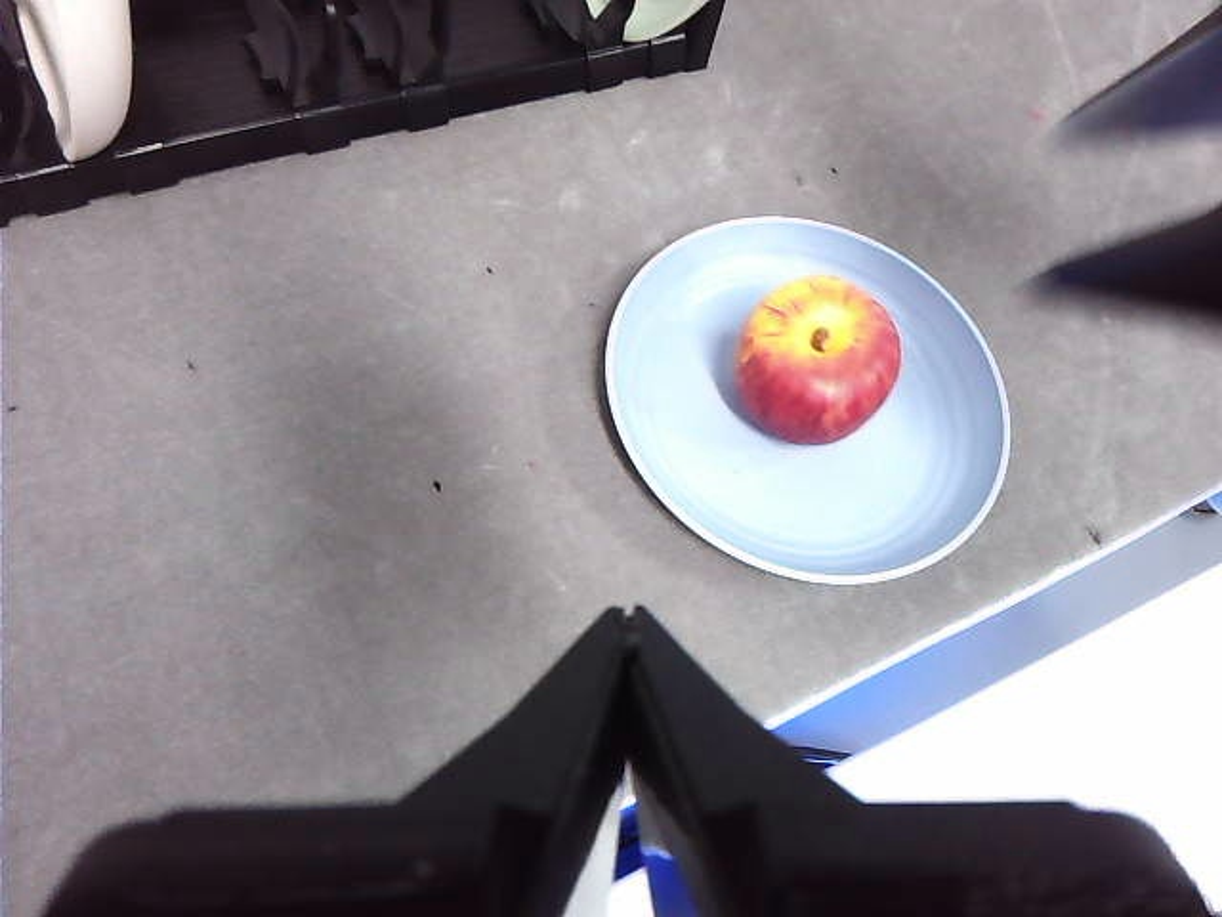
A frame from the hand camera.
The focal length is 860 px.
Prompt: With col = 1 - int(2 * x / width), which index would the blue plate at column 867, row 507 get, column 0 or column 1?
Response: column 0

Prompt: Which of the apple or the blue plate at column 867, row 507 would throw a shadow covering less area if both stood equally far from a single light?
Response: the apple

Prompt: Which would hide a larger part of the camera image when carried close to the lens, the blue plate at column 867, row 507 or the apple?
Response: the blue plate

